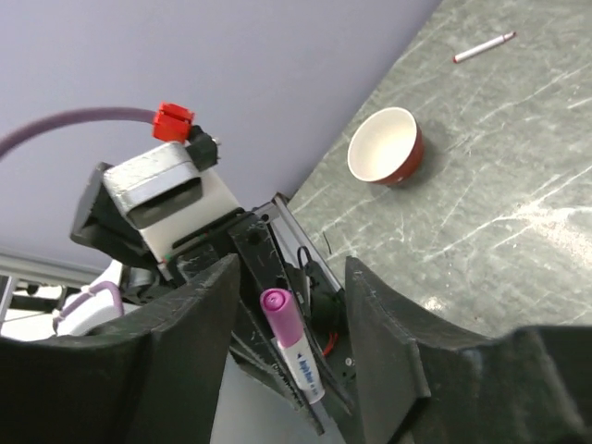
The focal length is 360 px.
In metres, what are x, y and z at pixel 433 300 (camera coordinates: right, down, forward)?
(0.165, 0.101, 0.457)

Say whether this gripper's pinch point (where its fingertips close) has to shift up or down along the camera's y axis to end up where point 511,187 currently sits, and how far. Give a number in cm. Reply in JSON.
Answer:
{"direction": "up", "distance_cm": 5.8}

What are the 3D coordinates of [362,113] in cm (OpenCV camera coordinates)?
(10.9, -19.7, 66.8)

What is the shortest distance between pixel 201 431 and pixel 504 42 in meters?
0.599

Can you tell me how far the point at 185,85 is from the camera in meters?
0.568

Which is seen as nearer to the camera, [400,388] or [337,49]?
[400,388]

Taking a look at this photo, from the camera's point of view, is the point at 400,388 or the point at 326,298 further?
the point at 326,298

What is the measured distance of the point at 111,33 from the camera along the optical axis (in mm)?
493

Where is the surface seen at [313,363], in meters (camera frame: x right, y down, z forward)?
(0.005, 0.075, 0.189)

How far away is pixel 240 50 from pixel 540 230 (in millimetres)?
488

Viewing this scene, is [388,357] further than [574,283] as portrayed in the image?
No

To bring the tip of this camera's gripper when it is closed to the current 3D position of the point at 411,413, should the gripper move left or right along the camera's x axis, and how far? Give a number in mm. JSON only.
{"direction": "right", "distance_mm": 24}

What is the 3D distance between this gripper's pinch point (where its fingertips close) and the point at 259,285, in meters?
0.070

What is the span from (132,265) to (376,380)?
26.5 centimetres

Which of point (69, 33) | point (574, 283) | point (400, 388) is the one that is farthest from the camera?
point (69, 33)

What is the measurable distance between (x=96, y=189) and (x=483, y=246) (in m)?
0.408

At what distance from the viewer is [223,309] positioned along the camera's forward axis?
120mm

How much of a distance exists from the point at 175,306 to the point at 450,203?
1.497 feet

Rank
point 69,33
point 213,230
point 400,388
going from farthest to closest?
point 69,33, point 213,230, point 400,388

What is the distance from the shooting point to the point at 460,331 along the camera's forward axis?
76 mm

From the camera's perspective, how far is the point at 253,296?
8.37 inches

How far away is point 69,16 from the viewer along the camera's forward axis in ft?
1.527

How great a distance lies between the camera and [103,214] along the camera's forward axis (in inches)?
9.75

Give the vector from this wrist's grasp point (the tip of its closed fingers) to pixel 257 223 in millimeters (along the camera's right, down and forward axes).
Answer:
(-21, -17, 63)

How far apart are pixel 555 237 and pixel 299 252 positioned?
0.383 meters

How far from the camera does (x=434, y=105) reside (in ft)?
1.827

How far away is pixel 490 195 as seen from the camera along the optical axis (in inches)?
17.70
